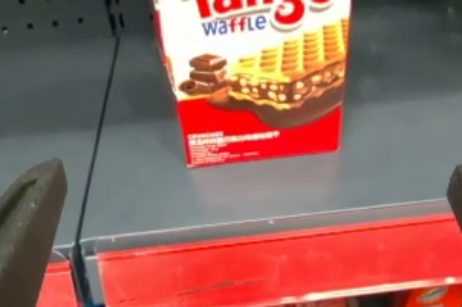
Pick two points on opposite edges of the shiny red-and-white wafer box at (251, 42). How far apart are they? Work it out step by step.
True span ≈ 10.7 cm
Edges: (159, 42), (348, 42)
Span in pixels = 348 - 159 = 189 px
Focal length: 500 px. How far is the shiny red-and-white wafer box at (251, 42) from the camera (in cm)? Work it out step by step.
Distance = focal length * true span / span in pixels = 500 * 10.7 / 189 = 28.3 cm
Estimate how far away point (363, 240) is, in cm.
26.9
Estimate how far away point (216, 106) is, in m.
0.291
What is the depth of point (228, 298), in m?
0.271
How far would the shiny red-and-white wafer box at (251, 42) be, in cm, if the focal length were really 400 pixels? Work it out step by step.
Distance = focal length * true span / span in pixels = 400 * 10.7 / 189 = 22.6 cm
